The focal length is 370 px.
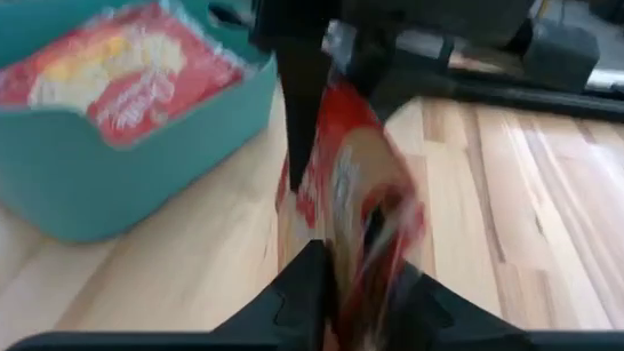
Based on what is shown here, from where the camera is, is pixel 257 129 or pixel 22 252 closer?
pixel 22 252

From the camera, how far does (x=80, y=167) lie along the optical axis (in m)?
0.214

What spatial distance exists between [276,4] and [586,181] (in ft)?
1.201

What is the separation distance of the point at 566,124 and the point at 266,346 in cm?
51.6

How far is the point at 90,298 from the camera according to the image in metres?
0.228

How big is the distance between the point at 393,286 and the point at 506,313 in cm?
20.7

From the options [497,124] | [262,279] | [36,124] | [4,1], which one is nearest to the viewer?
[36,124]

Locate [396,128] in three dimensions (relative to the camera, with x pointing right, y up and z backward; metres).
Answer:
(0.093, 0.051, -0.408)

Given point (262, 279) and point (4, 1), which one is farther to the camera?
point (4, 1)

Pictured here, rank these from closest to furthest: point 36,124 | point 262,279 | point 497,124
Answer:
point 36,124, point 262,279, point 497,124

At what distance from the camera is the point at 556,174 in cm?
35.9

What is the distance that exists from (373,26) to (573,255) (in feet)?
0.843

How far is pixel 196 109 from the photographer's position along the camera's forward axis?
270 mm

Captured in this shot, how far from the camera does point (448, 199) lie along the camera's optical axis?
1.057 feet

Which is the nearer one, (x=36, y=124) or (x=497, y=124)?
(x=36, y=124)

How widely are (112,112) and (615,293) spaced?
370 millimetres

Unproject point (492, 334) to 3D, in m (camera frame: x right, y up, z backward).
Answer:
(0.027, -0.024, -0.054)

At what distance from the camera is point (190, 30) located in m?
0.308

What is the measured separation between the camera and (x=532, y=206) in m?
0.320

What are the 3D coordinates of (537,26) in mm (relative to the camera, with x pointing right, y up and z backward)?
(79, 52, -130)

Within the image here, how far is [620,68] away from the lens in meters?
2.700

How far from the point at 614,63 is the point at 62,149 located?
3.581 m

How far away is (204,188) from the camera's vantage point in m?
0.315
